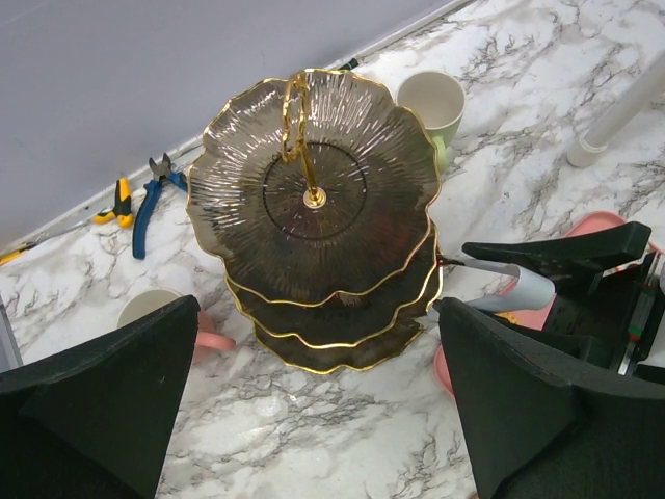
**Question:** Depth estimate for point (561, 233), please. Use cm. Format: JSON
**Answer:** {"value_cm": 51.2}

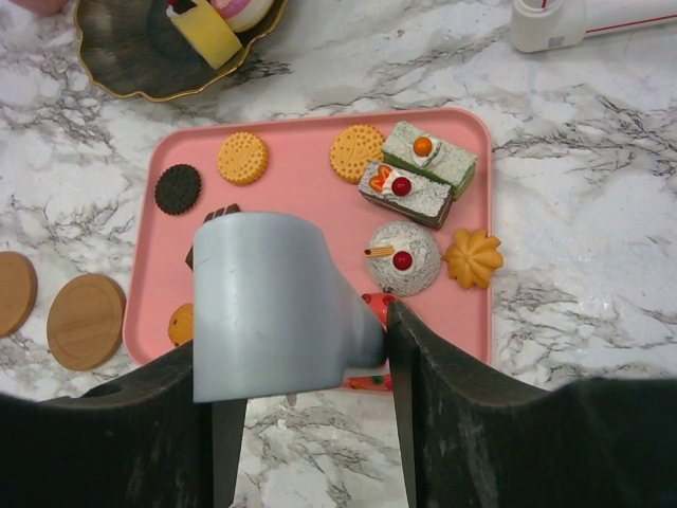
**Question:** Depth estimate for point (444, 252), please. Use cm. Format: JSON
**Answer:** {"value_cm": 31.0}

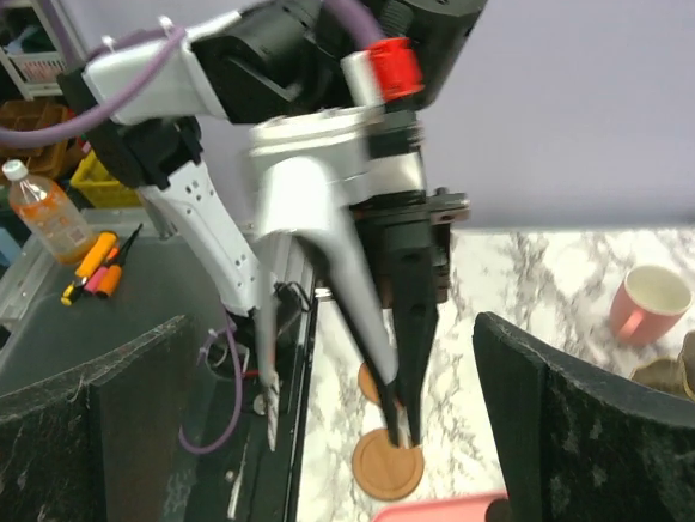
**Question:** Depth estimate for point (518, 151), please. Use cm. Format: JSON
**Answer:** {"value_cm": 76.2}

